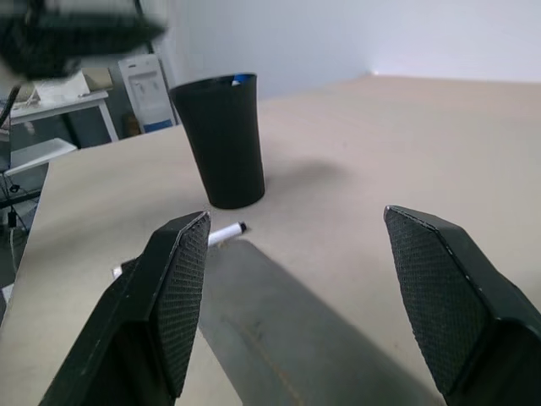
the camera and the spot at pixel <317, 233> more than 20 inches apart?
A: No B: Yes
A
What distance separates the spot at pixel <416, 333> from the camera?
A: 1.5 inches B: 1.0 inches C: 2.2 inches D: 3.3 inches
D
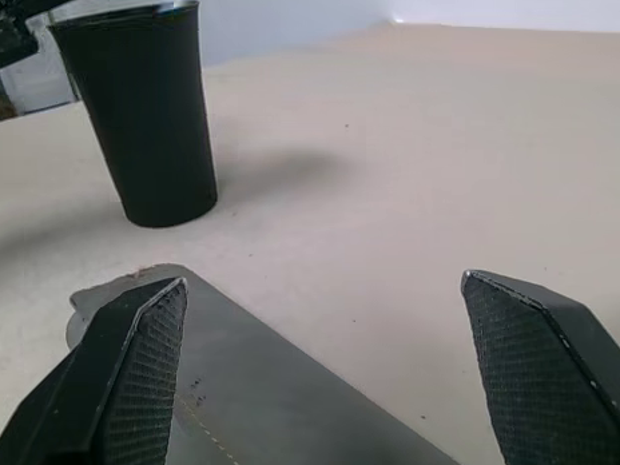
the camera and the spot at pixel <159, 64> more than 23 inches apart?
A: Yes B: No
B
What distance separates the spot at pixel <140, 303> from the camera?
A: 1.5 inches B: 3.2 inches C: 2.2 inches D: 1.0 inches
B
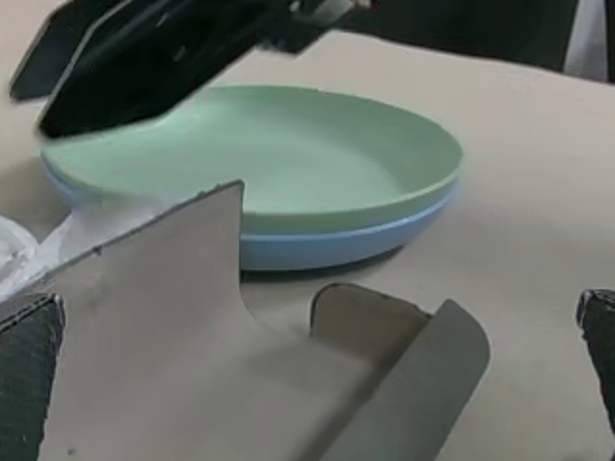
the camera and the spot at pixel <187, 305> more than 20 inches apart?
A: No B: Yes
A
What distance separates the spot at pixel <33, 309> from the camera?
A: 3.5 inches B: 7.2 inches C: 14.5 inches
A
